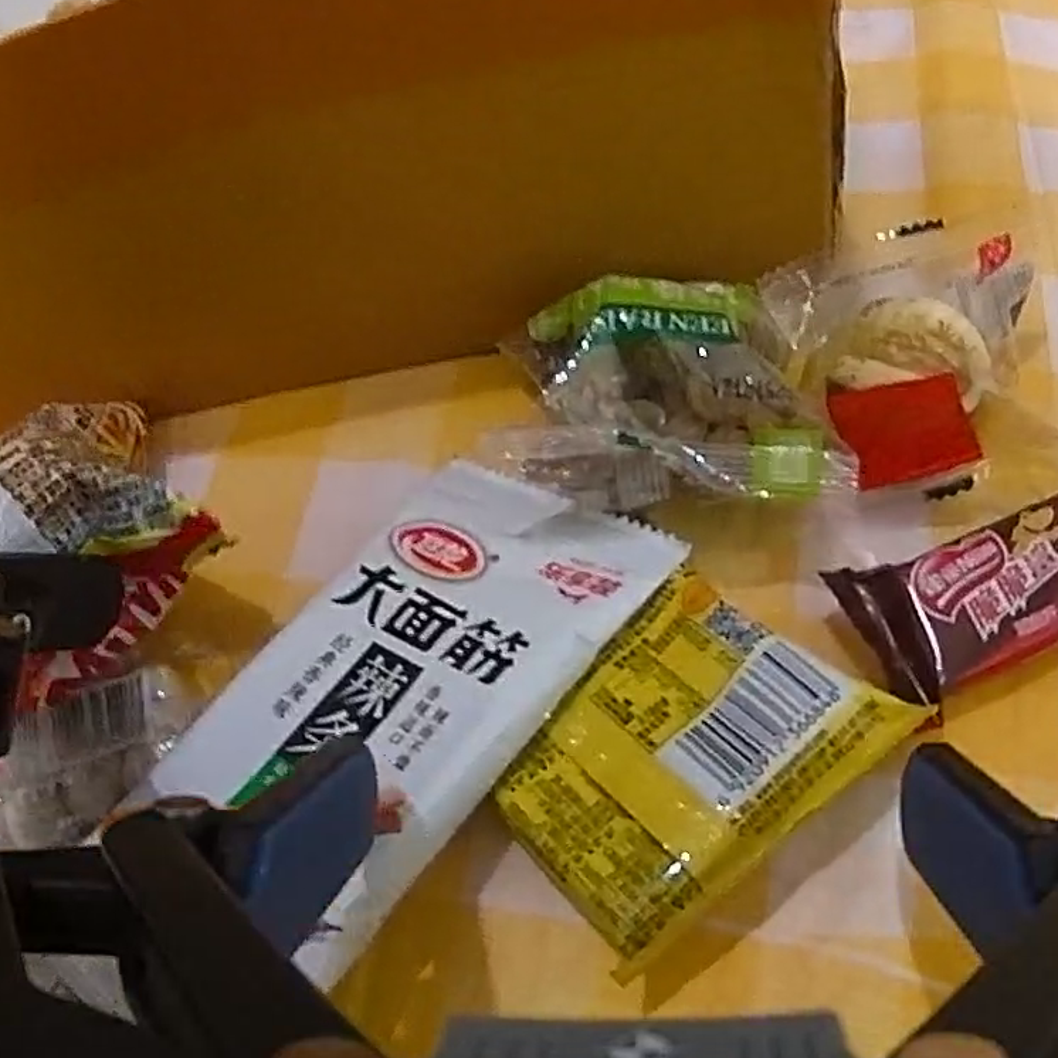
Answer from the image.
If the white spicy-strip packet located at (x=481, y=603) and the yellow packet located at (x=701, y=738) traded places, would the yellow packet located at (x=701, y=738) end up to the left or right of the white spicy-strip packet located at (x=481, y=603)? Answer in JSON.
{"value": "left"}
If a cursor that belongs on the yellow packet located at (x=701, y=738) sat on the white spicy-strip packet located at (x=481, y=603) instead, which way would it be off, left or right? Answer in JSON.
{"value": "left"}
